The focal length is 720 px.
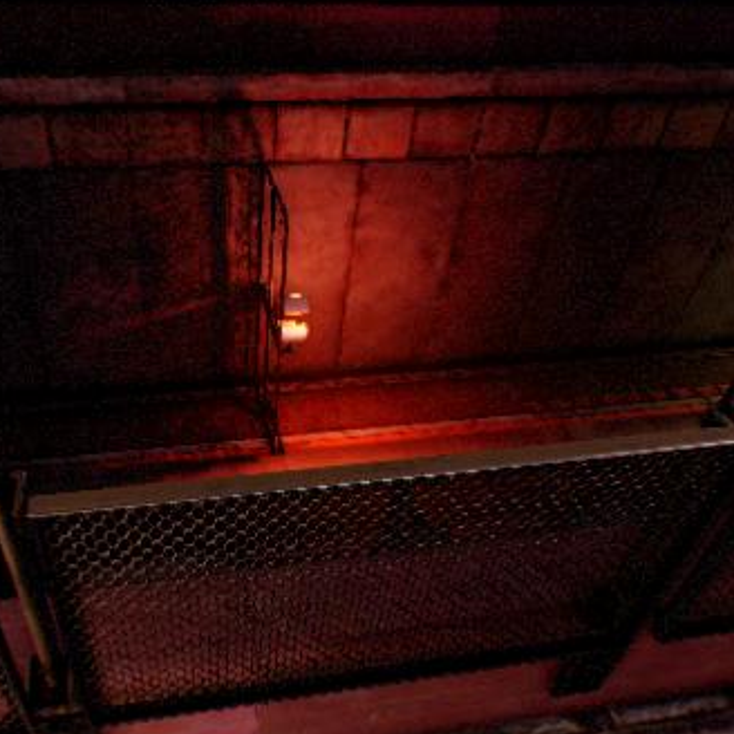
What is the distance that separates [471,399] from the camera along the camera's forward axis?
16.1 m

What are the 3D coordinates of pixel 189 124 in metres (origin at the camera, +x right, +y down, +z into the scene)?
(-2.95, -3.87, 11.83)

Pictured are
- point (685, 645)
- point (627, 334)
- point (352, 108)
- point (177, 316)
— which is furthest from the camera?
point (627, 334)

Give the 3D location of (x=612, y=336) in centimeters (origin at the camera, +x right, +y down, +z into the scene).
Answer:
(547, -58, 1757)

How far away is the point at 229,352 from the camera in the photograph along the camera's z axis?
580 inches

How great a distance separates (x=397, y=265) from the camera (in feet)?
48.2

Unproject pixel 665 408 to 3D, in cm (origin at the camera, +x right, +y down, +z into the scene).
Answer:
(638, 101, 1671)

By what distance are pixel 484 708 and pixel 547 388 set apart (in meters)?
13.6

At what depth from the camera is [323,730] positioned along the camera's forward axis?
10.8ft

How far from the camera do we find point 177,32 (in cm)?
1122

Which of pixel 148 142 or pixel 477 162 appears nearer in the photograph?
pixel 148 142

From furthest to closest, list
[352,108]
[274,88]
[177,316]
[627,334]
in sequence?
[627,334] > [177,316] > [352,108] > [274,88]

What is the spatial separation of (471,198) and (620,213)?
3325 millimetres

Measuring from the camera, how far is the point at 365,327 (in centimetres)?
1536

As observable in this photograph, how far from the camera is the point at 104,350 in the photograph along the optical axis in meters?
13.8

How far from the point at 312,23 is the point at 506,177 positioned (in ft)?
15.0

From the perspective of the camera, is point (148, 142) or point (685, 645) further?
point (148, 142)

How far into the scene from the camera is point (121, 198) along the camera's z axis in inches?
480

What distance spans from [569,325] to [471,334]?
2335 mm

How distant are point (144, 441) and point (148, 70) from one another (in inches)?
258

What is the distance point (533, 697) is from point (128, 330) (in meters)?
11.7

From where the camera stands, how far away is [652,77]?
13.7 meters
